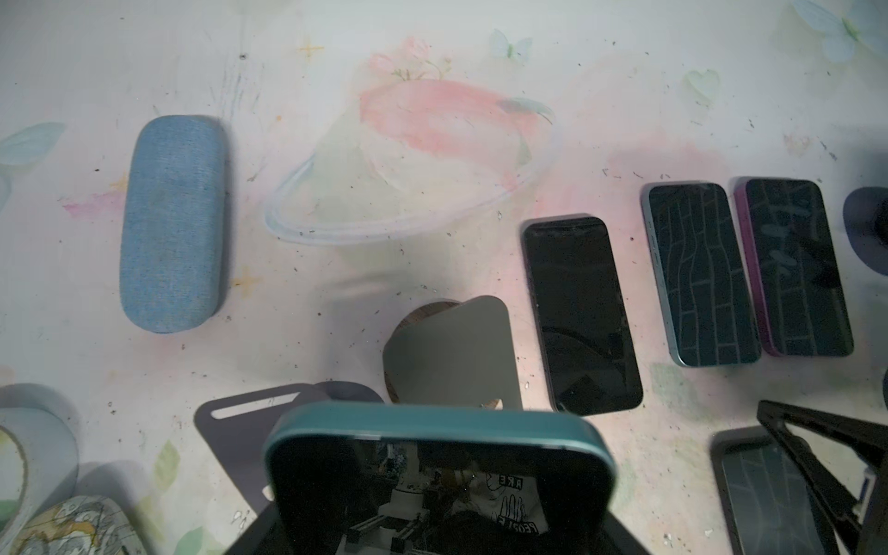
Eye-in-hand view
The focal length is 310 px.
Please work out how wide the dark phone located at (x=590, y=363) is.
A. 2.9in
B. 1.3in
A
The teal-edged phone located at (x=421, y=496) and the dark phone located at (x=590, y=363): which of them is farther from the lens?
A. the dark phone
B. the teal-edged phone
A
